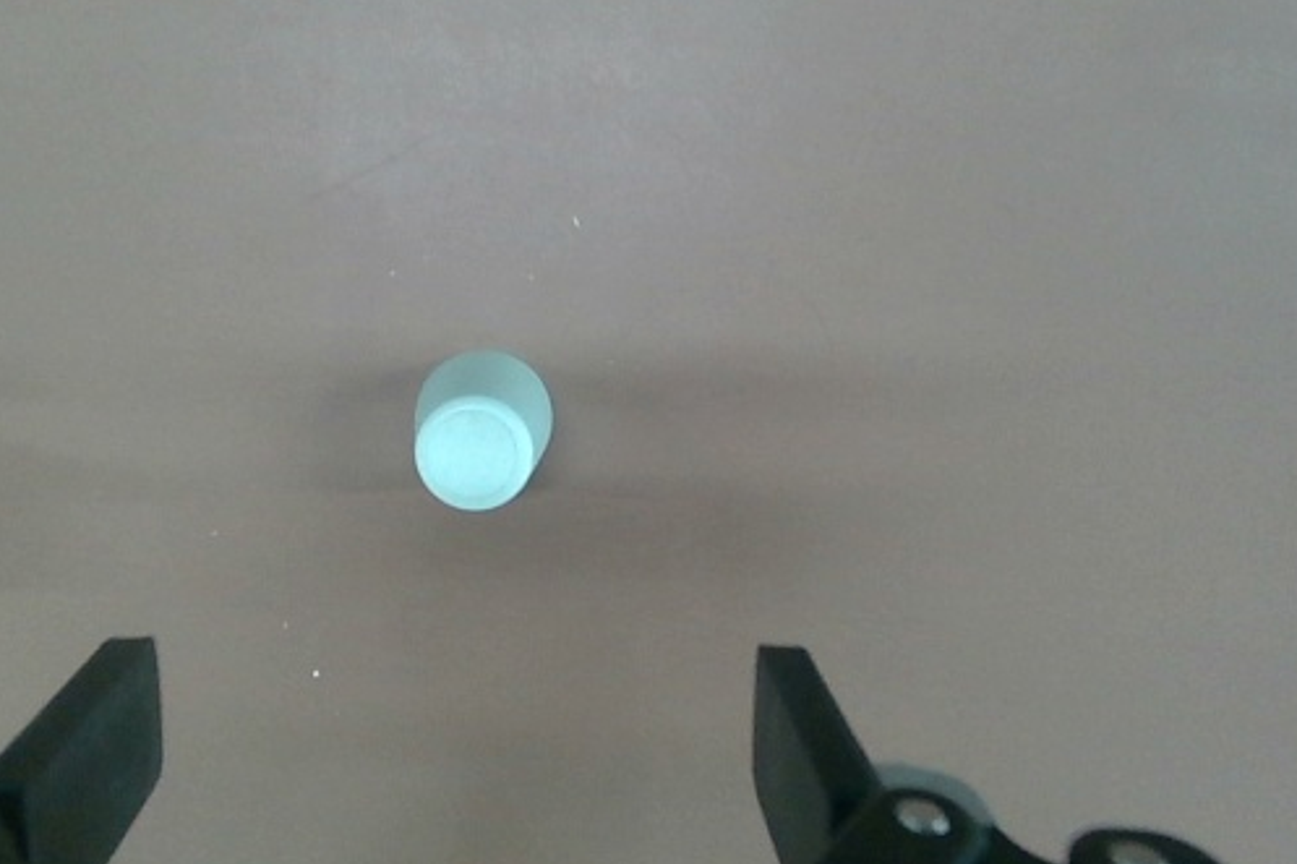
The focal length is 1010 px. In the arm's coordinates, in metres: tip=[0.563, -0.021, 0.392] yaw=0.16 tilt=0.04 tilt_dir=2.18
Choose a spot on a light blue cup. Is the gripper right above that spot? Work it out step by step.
Light blue cup: pixel (484, 403)
Going straight down, the gripper lands at: (520, 352)
Offset right in the image ≈ -0.015 m
Offset up in the image ≈ -0.014 m
Image right, in the arm's axes = (cos(yaw), sin(yaw)) = (cos(0.16), sin(0.16)) = (0.987, 0.159)
Image up, in the arm's axes = (-sin(yaw), cos(yaw)) = (-0.159, 0.987)
Move = offset right * image right + offset up * image up = -0.015 * (0.987, 0.159) + (-0.014) * (-0.159, 0.987) = (-0.013, -0.016) m
Target = tip + move = (0.563, -0.021) + (-0.013, -0.016) = (0.550, -0.037) m
Distance to move = sqrt((-0.013)^2 + (-0.016)^2) = 0.021 m
Lined up (within 0.02 m)? 0.021 >= 0.02, so no
